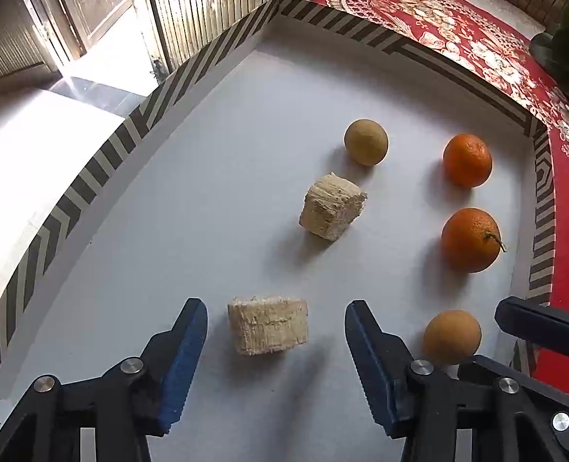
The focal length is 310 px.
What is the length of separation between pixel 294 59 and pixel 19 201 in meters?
1.391

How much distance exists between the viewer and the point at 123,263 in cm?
13.9

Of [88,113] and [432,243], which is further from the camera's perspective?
[88,113]

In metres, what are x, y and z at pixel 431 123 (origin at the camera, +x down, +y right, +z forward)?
(-0.073, 0.100, 0.186)

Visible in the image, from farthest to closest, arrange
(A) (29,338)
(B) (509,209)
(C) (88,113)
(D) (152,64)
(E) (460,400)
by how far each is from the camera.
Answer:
(C) (88,113) → (D) (152,64) → (B) (509,209) → (A) (29,338) → (E) (460,400)

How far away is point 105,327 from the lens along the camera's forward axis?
12.7 cm

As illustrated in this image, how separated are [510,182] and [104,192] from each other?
25.2 centimetres

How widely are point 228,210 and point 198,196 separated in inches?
0.71

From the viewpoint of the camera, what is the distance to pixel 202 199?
155 millimetres

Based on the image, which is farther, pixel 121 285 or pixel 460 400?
pixel 121 285

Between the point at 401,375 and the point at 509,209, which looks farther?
the point at 509,209

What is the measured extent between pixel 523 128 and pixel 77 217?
290 mm

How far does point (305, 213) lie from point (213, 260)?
49mm

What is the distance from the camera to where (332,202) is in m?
0.128

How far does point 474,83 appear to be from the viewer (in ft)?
0.561

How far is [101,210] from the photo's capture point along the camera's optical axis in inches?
5.56

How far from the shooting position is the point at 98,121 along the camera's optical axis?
1.164 meters

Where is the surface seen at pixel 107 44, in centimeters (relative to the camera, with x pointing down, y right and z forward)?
(-112.1, -104.4, 139.7)

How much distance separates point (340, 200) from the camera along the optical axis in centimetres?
12.7

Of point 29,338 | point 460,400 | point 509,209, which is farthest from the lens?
point 509,209

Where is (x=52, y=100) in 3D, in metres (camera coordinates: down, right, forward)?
(-0.705, -1.231, 1.213)

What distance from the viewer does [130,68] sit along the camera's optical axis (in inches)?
51.34

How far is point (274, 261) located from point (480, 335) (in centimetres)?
10.5
